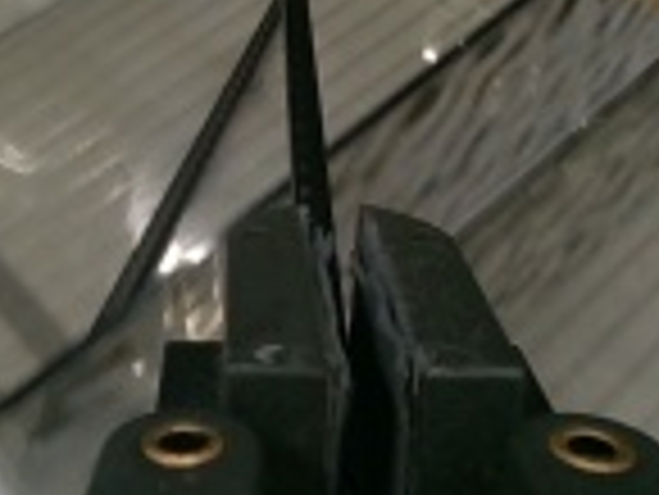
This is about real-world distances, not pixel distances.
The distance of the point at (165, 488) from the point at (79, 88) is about 249 millimeters.
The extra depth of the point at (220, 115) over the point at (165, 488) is 225 millimeters.
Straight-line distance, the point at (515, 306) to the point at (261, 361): 186 millimeters.
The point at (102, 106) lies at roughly 292 millimeters from the camera.
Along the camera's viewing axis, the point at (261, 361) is 77 millimeters out.
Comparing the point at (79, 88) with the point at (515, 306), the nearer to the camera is the point at (515, 306).
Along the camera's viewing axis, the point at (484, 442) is 75 millimeters out.
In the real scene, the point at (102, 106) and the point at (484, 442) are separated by 238 millimeters, point to point.
